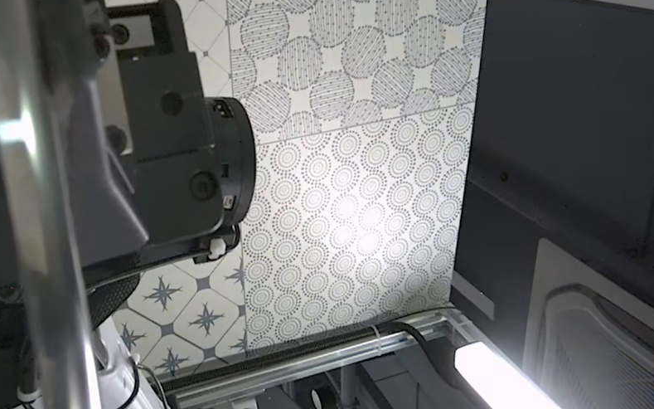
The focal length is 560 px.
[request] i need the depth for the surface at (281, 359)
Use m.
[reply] 0.854m.
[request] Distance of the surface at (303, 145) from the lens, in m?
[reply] 0.729m.
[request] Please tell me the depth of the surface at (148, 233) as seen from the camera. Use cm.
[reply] 13.9cm.
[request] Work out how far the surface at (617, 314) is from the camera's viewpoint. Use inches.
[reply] 88.6in.
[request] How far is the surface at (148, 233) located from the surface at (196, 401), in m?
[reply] 0.718m.
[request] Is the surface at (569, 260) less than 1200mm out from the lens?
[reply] No.
